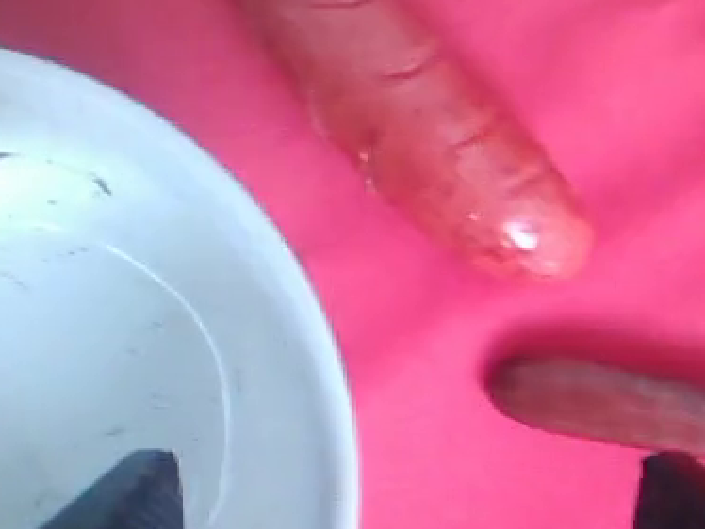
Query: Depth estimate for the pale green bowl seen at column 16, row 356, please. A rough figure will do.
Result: 19 centimetres
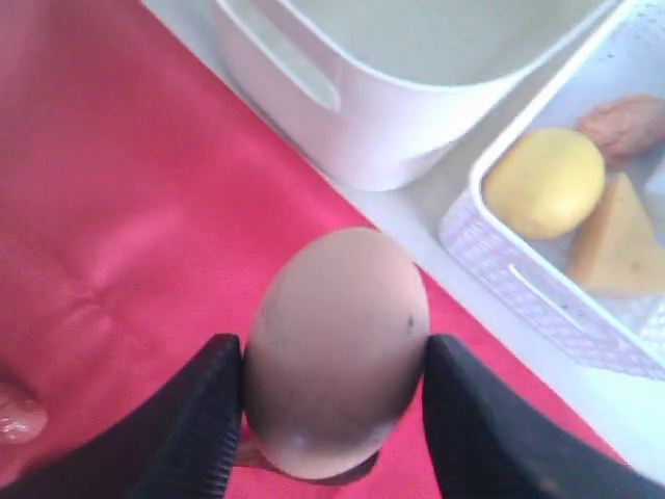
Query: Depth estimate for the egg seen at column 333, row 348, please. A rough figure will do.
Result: 10 centimetres
